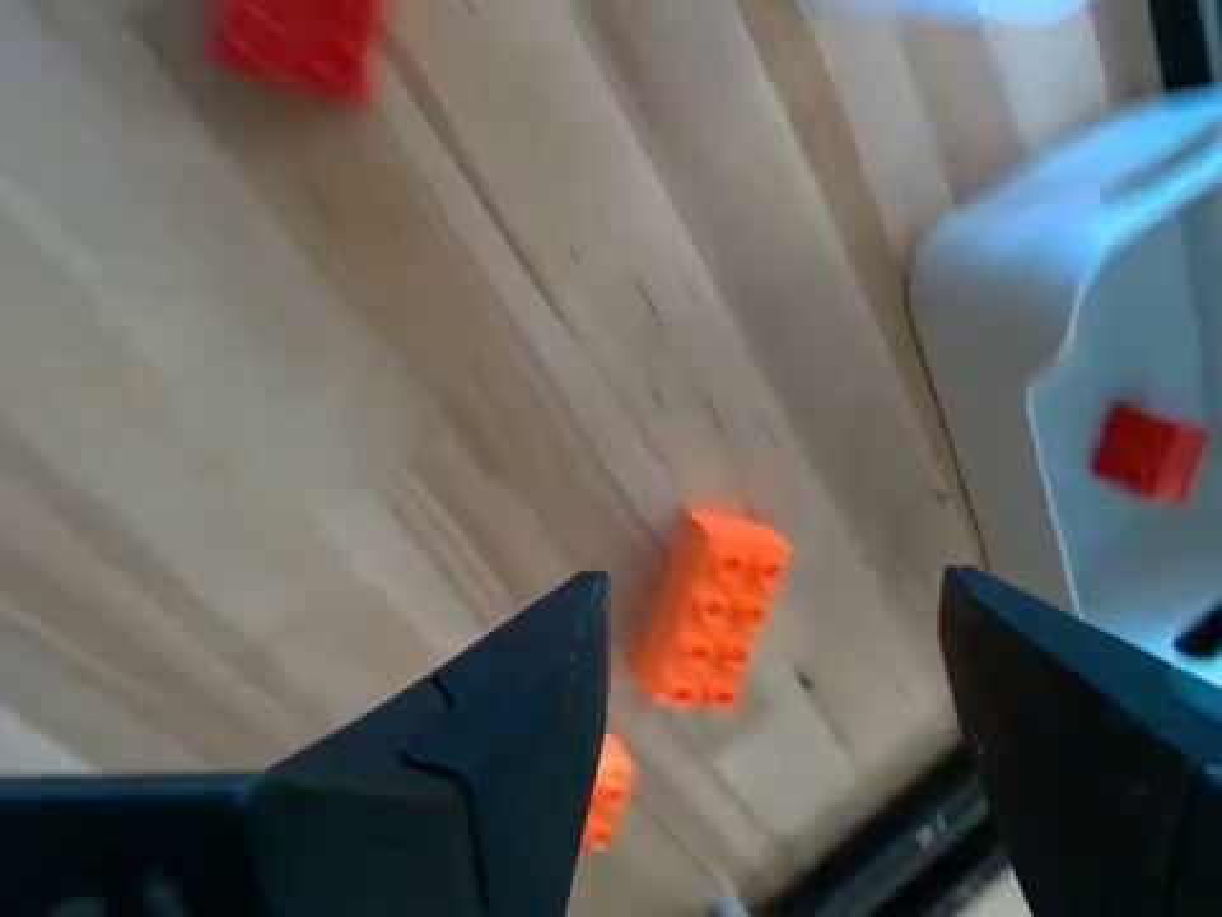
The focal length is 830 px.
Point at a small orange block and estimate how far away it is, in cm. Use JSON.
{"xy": [696, 650], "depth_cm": 27.2}
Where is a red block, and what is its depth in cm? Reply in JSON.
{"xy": [1146, 457], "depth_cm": 33.9}
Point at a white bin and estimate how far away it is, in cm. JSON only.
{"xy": [1182, 271], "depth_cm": 33.4}
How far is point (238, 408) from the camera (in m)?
0.21
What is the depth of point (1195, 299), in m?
0.34
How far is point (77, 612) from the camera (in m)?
0.21
